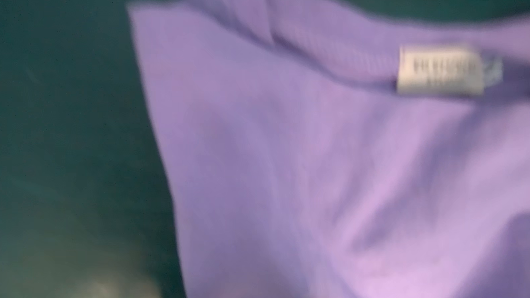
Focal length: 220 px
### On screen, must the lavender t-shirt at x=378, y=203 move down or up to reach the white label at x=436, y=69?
Up

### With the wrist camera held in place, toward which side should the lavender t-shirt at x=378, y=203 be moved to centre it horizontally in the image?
Left

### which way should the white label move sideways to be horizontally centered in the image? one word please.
Left

